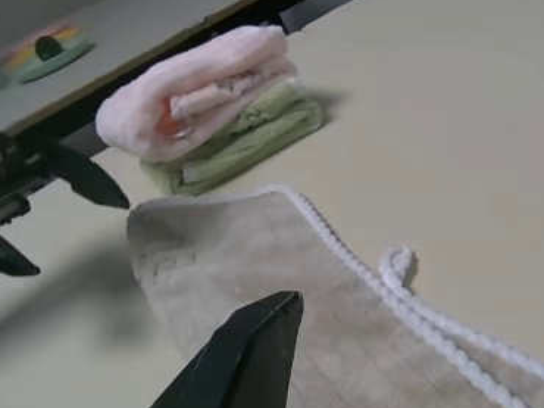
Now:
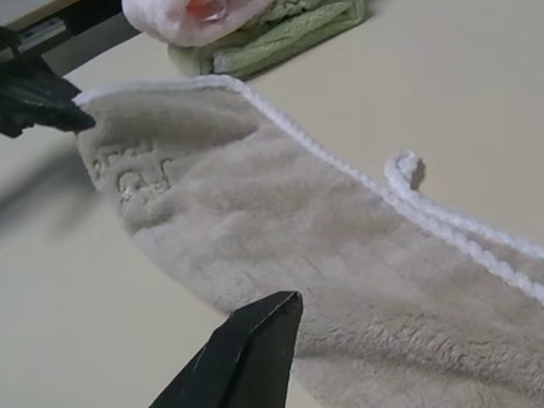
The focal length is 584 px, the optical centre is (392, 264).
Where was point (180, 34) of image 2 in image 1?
[150, 152]
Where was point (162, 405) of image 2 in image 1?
on the gripper
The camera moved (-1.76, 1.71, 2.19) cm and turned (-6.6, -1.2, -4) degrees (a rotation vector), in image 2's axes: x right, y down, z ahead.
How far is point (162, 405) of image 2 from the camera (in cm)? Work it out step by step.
In image 1: it moves with the camera, so can't triangulate
Depth ≈ 8.8 cm
